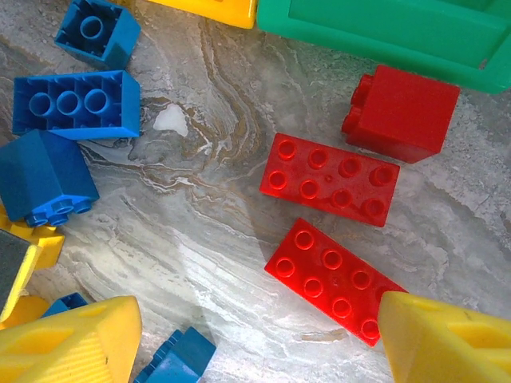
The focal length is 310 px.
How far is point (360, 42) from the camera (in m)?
0.143
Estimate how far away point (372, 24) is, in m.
0.138
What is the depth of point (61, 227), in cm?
18.6
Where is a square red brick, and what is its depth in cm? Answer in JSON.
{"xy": [403, 112], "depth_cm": 14.1}
